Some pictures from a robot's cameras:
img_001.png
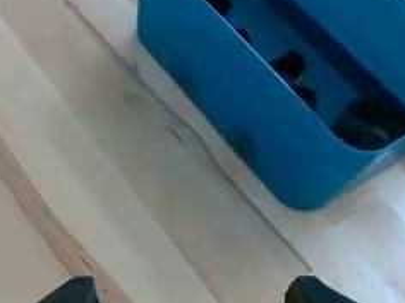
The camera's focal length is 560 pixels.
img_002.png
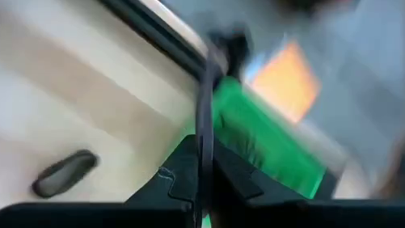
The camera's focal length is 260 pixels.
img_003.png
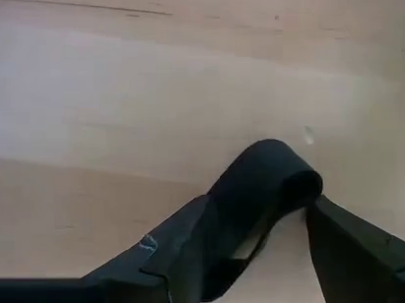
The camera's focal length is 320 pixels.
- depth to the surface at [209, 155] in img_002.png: 0.089 metres
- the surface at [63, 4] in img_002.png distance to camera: 0.220 metres
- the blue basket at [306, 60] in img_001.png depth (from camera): 0.363 metres
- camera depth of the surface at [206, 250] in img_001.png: 0.283 metres
